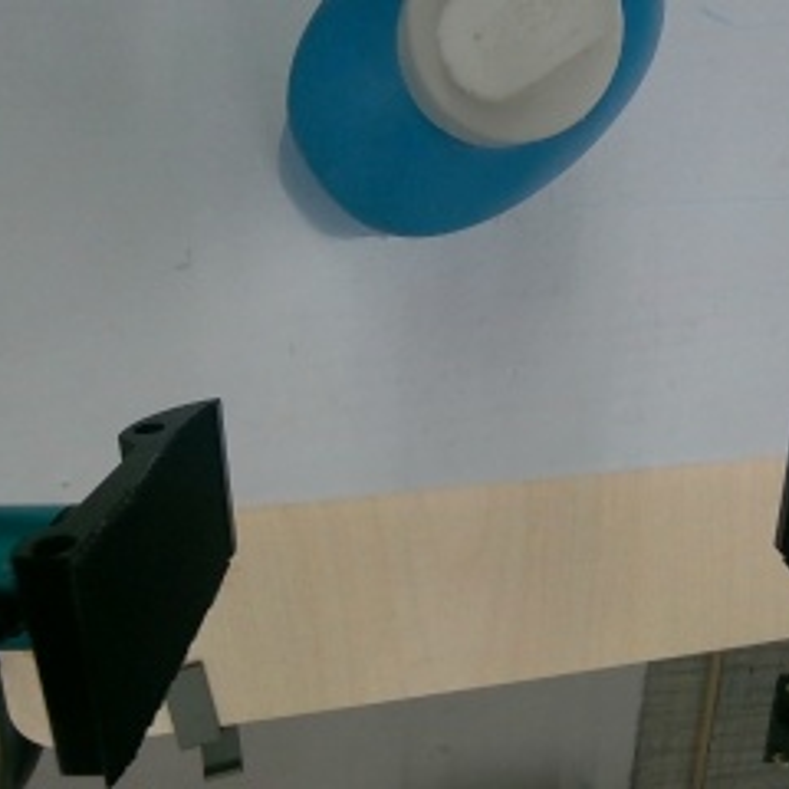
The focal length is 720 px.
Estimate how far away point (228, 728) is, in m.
0.36
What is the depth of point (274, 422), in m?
0.30
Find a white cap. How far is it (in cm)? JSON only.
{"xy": [511, 60], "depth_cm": 9.3}
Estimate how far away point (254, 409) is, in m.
0.30
